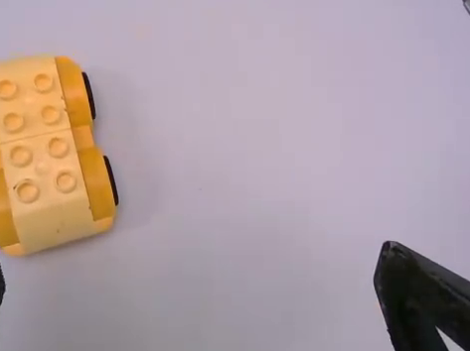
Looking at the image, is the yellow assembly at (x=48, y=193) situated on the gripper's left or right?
left
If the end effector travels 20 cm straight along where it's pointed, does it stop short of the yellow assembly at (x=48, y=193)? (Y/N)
N
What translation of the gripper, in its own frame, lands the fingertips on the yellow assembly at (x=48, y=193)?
left: 6.0 cm, down: 2.7 cm and forward: 6.6 cm
